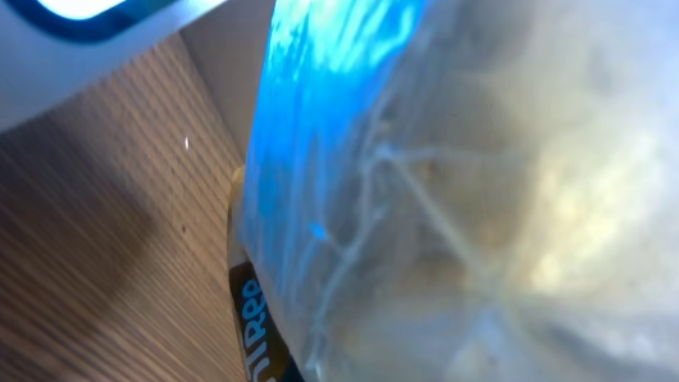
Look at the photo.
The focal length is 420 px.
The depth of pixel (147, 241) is 20.0 centimeters.
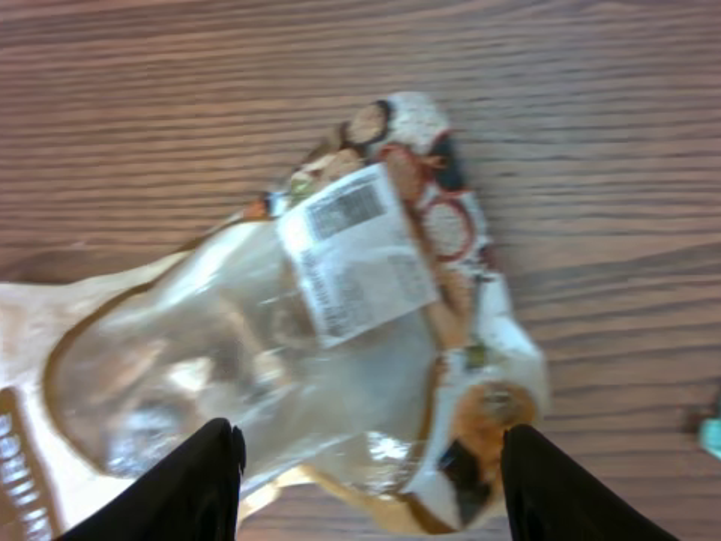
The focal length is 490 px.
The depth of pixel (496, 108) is 16.9 centimeters.
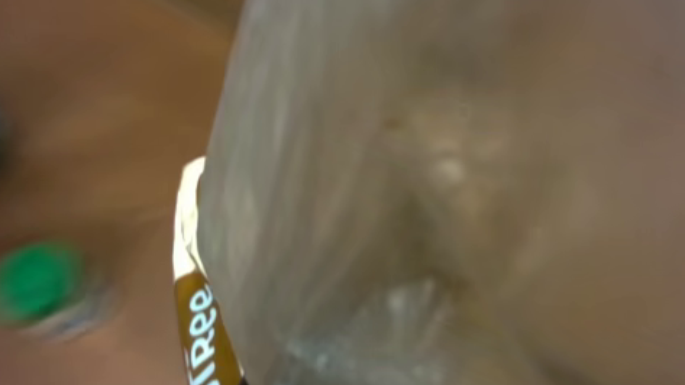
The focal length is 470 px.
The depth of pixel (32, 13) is 68.3 centimeters.
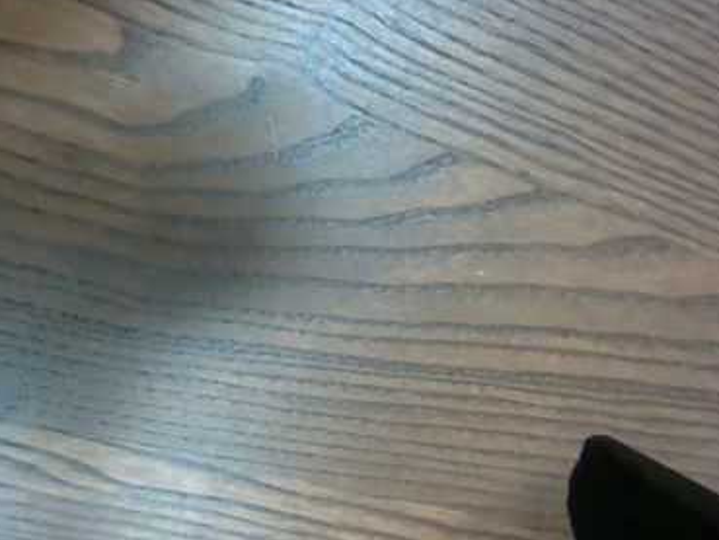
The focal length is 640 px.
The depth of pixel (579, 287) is 22.5 centimeters.
